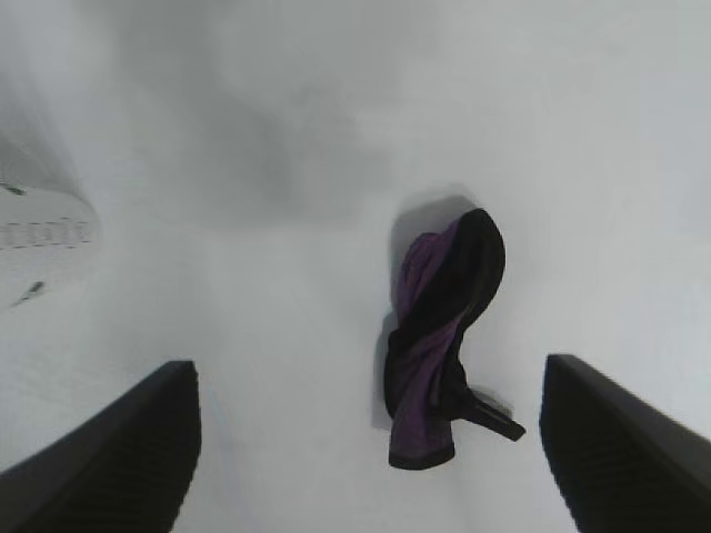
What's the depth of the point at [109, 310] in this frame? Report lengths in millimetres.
344 mm.
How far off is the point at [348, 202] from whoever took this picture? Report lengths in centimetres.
30.8 cm.
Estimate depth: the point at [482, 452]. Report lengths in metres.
0.307 m.
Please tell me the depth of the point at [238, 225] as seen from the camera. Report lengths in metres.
0.323 m.
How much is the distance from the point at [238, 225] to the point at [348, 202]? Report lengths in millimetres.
66 mm.
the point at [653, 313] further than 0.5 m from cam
No.
